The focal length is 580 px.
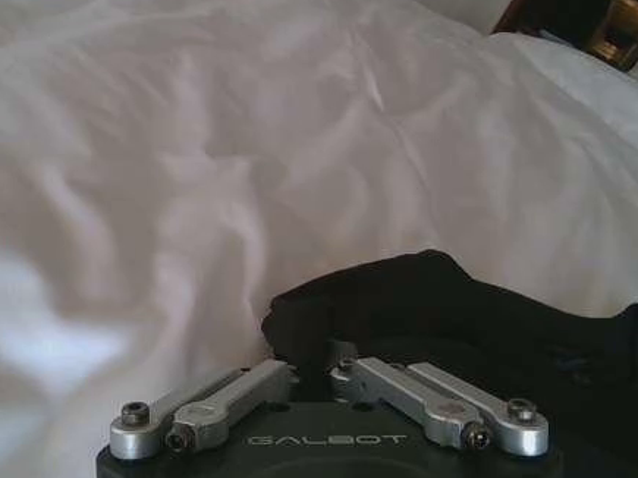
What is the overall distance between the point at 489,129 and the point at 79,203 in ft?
1.816

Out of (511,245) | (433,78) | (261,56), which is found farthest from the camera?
(433,78)

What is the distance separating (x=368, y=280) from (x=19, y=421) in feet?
0.573

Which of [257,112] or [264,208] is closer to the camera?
[264,208]

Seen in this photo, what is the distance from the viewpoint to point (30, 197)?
0.823 ft

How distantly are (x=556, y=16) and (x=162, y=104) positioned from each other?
3.365 metres

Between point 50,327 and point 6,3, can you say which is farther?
point 6,3

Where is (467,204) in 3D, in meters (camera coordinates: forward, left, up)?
(0.487, -0.121, 0.029)

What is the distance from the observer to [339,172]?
42.2 centimetres

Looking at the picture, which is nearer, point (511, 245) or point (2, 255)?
point (2, 255)

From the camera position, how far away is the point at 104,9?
46.9 centimetres

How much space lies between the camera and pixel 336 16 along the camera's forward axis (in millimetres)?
788

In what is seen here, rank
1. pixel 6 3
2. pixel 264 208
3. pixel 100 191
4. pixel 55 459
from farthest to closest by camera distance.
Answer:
pixel 6 3
pixel 264 208
pixel 100 191
pixel 55 459

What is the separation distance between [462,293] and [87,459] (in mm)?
208

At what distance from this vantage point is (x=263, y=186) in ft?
1.163

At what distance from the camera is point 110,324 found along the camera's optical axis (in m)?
0.219

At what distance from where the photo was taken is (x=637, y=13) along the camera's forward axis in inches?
86.01

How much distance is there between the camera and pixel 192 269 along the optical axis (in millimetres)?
265

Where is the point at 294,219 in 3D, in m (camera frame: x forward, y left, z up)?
(0.341, 0.015, 0.012)

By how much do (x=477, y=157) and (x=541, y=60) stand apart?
3.161 ft

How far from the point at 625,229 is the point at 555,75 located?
0.841 metres

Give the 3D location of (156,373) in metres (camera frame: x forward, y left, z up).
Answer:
(0.210, 0.060, -0.049)

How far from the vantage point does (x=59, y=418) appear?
0.613 feet
